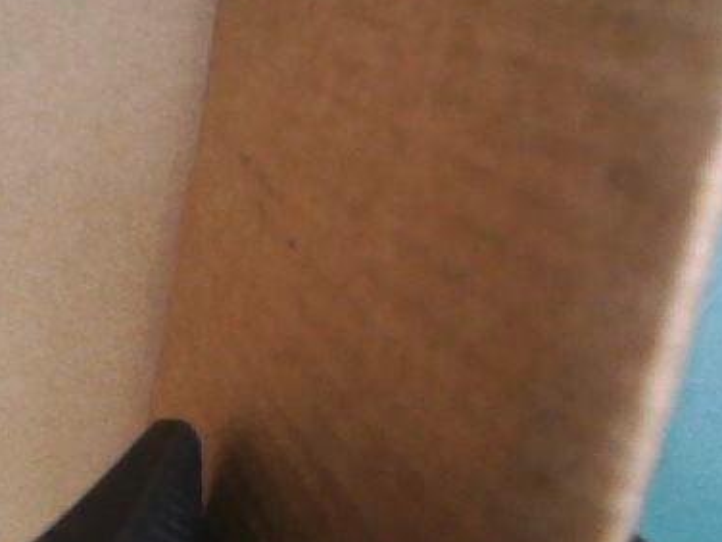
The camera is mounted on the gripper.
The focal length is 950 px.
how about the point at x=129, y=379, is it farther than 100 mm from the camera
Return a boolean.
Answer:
true
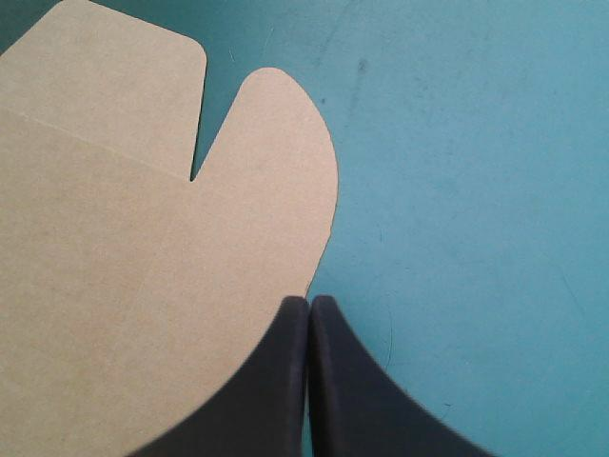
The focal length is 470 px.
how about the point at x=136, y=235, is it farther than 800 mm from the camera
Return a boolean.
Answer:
false
